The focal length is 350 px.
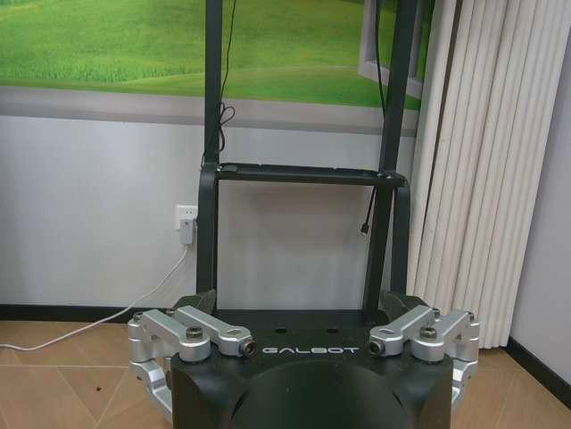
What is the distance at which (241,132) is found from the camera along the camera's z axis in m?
1.099

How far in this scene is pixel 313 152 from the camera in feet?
3.696

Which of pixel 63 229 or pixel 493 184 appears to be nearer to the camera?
pixel 493 184

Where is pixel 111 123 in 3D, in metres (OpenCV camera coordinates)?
(-0.520, -0.288, 1.068)

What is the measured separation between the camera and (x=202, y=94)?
3.489 ft

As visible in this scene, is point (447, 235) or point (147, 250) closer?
point (447, 235)

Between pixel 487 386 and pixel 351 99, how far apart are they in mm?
954

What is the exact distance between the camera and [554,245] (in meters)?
1.020

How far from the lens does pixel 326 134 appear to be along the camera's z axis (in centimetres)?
111.4

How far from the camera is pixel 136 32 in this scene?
101.0 centimetres

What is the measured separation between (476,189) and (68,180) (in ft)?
4.141

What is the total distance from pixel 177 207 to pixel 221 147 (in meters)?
0.282

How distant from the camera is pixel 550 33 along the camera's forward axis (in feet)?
3.068

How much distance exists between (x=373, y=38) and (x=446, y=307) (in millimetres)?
853

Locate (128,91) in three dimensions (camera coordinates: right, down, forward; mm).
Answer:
(-462, -380, 1048)

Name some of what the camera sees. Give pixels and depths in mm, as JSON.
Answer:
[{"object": "black TV stand", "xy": [303, 206], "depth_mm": 1165}]

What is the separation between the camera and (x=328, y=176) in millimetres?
846
